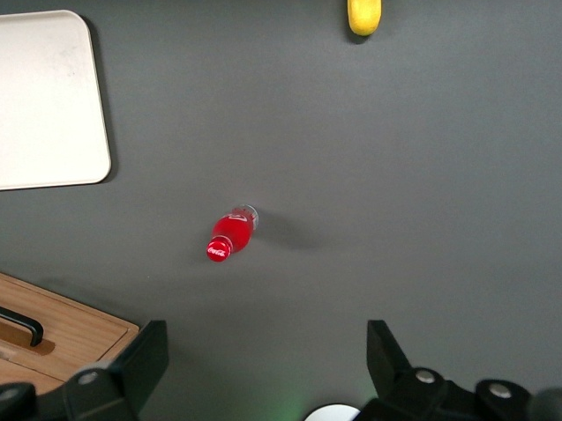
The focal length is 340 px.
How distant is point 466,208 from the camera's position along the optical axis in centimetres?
57.3

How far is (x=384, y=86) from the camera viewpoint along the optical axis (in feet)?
1.786

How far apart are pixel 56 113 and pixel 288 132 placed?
0.392 m

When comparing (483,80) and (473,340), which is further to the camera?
(473,340)

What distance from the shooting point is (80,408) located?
0.083 m

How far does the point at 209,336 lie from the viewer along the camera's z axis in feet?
2.064

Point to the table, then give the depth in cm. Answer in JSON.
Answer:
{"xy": [421, 175], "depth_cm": 56.7}

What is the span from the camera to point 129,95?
561 mm

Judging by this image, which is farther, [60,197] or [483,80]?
[60,197]

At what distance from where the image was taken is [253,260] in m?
0.602

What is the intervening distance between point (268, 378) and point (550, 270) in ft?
1.781

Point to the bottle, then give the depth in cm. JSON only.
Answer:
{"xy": [232, 233], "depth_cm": 44.1}

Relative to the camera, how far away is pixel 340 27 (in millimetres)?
532

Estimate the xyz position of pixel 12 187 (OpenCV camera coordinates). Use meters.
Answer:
(-0.468, -0.041, 0.592)

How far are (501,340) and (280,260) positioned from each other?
433mm

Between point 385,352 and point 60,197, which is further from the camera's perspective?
point 60,197

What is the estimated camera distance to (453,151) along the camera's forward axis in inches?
21.97

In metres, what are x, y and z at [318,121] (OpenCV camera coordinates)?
(0.061, -0.146, 0.558)

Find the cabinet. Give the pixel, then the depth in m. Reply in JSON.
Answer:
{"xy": [68, 339], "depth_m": 0.540}

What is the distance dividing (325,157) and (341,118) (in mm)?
68
